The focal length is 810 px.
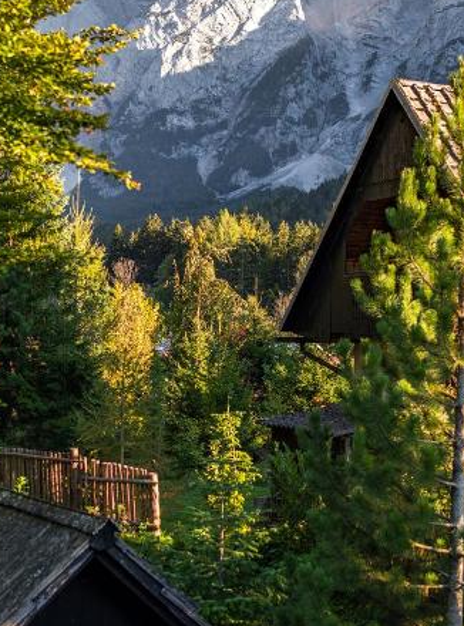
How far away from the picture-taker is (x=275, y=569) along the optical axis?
52.7 feet

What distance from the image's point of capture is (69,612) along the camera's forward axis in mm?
9603

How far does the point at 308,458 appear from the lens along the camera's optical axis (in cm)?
1207

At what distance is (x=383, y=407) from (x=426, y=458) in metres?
0.85

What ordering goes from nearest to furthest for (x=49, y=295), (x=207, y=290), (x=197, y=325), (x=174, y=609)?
(x=174, y=609) → (x=49, y=295) → (x=197, y=325) → (x=207, y=290)

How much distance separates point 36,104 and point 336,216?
974cm

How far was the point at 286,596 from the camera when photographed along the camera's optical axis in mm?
13839

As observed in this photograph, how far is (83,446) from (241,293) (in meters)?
47.9

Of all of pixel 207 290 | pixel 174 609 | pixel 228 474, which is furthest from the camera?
pixel 207 290

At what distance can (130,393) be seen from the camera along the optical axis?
109 ft

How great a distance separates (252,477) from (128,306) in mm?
30587

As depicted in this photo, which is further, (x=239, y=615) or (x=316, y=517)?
(x=239, y=615)

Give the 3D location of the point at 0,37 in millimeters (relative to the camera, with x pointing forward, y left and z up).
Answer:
(10795, 2983, 3521)

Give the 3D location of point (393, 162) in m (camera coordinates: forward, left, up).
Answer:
(18.29, -3.56, 3.27)

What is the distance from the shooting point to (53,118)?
11.7m

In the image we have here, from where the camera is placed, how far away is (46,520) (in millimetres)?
10335

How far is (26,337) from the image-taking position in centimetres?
2573

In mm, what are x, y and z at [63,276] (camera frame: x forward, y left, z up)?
(27337, 5647, 1172)

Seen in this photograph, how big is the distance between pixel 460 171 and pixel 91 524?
608 centimetres

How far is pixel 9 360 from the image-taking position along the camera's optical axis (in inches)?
1013

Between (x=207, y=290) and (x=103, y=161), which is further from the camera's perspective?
(x=207, y=290)

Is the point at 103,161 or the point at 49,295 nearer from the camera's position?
the point at 103,161

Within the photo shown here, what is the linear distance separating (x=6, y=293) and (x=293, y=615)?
17.8 meters
